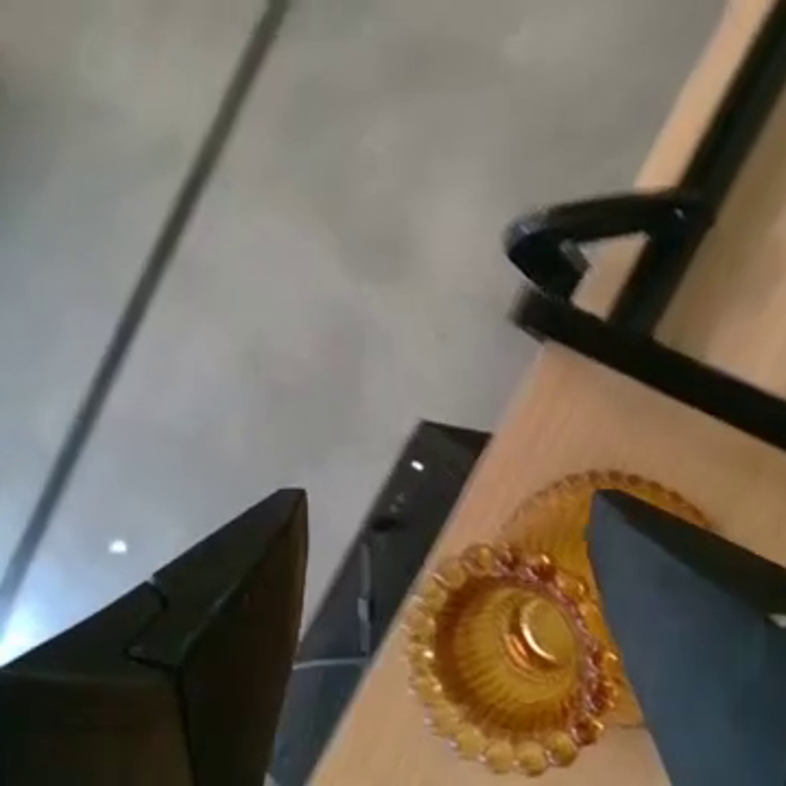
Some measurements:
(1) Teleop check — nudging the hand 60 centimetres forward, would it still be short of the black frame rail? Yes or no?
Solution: No
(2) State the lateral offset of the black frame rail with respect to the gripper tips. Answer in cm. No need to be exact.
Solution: right: 11
